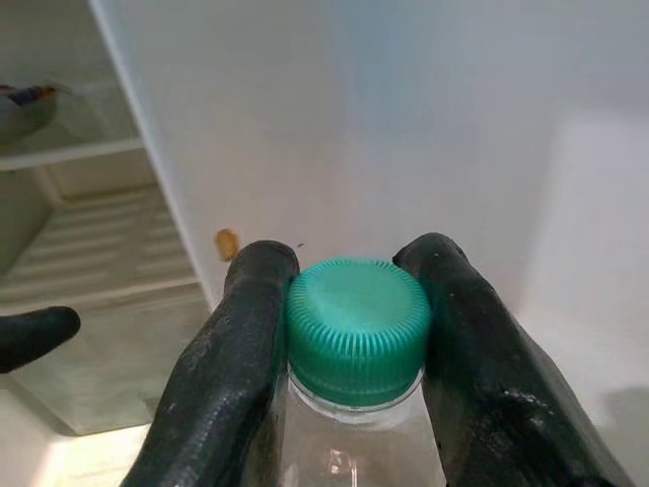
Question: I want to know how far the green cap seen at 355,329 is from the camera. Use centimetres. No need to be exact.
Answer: roughly 7 cm

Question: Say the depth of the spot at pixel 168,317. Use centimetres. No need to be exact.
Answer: roughly 46 cm

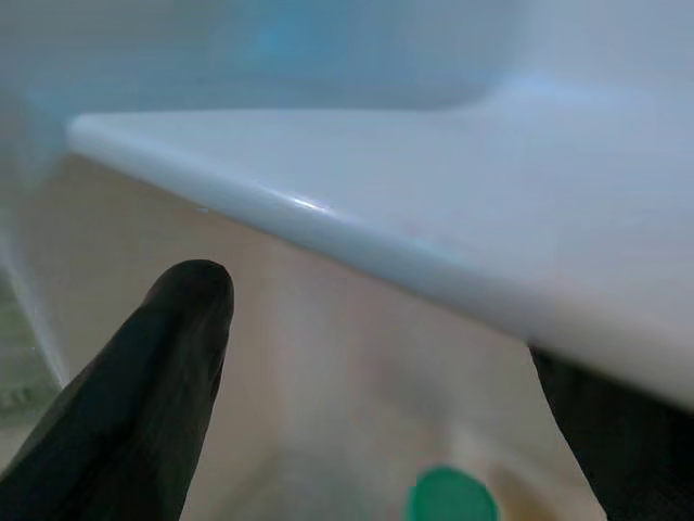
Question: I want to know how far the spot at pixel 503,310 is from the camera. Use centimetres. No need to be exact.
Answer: roughly 8 cm

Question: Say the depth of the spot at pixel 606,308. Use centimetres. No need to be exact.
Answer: roughly 7 cm

